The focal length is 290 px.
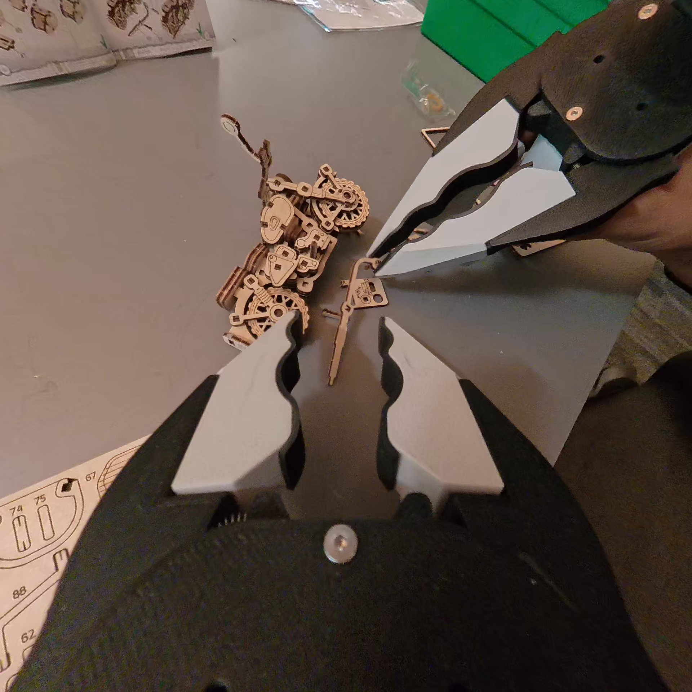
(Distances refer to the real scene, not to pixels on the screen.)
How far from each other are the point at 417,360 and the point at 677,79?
0.504 ft

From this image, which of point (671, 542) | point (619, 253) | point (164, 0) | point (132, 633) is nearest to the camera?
point (132, 633)

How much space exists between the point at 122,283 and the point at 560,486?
0.211m

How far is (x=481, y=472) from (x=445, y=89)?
441 millimetres

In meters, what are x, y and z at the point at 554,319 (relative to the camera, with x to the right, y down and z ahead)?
(0.168, -0.021, 0.234)

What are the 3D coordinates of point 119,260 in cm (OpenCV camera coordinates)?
(-13.2, -5.0, 16.9)

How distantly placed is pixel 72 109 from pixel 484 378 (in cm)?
34.2

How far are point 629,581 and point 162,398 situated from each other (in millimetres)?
249

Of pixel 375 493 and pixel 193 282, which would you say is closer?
pixel 375 493

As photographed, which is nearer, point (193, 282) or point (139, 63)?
point (193, 282)

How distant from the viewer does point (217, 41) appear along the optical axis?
10.84 inches

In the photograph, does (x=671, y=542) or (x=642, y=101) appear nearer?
(x=642, y=101)

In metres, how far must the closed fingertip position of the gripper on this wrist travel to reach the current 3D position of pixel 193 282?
0.097

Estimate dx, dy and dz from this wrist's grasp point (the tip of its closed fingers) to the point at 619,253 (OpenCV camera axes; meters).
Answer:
(0.274, -0.078, 0.139)

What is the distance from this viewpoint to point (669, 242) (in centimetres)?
17.1

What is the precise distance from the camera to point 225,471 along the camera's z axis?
0.215ft

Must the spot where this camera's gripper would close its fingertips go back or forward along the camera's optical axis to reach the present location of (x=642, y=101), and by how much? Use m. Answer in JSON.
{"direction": "back", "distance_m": 0.033}

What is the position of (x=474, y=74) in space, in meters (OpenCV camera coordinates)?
(0.165, -0.351, 0.375)

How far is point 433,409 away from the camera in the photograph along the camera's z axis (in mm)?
82

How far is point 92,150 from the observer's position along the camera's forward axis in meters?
0.194

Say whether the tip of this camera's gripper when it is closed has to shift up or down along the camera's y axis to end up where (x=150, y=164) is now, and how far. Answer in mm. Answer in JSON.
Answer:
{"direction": "up", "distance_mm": 112}

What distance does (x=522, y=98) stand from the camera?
143mm

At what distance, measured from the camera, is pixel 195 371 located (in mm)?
155

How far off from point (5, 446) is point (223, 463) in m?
0.132

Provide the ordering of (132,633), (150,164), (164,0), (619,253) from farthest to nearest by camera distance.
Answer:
(619,253), (164,0), (150,164), (132,633)

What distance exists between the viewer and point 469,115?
15.4 cm

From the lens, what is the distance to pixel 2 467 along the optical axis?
0.122 metres
